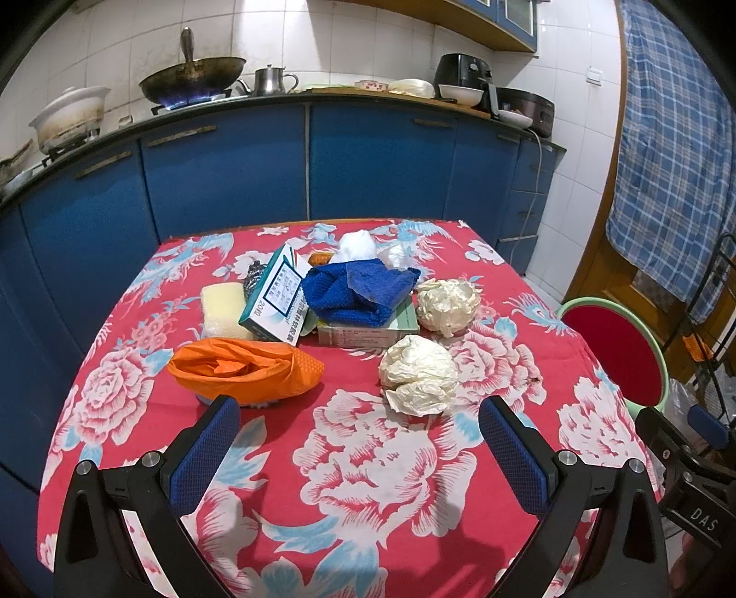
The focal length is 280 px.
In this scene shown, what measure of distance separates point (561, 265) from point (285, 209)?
4.469 feet

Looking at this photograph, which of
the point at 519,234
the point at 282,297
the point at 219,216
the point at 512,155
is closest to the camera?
the point at 282,297

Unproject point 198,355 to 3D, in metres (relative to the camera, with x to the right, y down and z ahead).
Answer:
(-0.100, 0.025, 0.151)

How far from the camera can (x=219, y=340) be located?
161mm

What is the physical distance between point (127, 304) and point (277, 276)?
24.2 cm

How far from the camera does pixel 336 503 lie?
0.478 feet

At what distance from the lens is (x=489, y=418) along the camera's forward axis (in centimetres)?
9.8

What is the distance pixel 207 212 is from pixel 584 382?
72.5cm

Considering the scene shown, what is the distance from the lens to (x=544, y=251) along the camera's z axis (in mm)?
1283

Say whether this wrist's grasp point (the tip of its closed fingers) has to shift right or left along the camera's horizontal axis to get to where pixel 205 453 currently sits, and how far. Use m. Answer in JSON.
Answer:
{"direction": "left", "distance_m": 0.051}

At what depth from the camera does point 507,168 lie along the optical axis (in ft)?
2.941

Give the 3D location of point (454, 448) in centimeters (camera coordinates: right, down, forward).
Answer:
(6.4, 9.3, 17.5)

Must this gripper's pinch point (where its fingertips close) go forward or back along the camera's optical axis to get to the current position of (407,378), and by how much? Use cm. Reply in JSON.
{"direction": "forward", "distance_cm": 4.8}

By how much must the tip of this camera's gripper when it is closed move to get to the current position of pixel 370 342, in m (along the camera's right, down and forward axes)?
(0.007, -0.010, 0.112)

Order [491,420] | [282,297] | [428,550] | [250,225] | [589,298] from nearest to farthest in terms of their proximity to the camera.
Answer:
[491,420]
[428,550]
[282,297]
[589,298]
[250,225]

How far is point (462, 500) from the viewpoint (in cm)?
14.5

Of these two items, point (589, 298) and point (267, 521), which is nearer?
point (267, 521)

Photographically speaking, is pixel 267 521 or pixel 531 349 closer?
pixel 267 521

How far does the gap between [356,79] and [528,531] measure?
136.7cm

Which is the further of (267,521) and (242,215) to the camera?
(242,215)

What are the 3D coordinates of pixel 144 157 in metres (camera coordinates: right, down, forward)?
(-0.453, -0.327, 0.390)

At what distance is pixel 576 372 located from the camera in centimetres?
22.1

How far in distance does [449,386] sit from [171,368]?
0.172m

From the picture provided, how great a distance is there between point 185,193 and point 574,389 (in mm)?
732

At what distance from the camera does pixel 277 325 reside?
22.3cm

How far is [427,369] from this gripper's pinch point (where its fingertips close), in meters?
0.065

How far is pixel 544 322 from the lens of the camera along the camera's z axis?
0.922 ft
